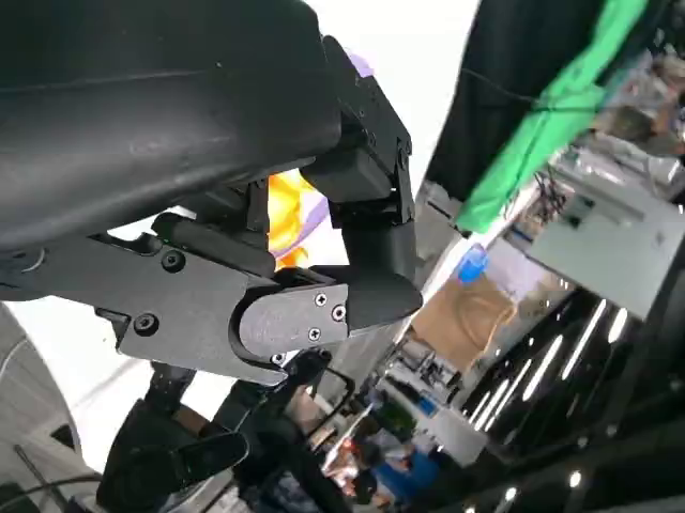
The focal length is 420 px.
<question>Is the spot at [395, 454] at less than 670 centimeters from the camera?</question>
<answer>yes</answer>
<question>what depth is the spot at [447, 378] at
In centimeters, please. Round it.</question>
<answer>The camera is 452 centimeters from the spot at [447, 378].</answer>
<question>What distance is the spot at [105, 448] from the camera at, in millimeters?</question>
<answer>Somewhere near 423 millimeters.</answer>
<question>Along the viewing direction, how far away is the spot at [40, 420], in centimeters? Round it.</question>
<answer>That's 134 centimeters.</answer>
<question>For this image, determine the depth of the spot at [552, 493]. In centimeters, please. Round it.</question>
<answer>About 315 centimeters from the camera.</answer>
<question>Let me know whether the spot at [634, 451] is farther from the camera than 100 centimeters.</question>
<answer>yes</answer>
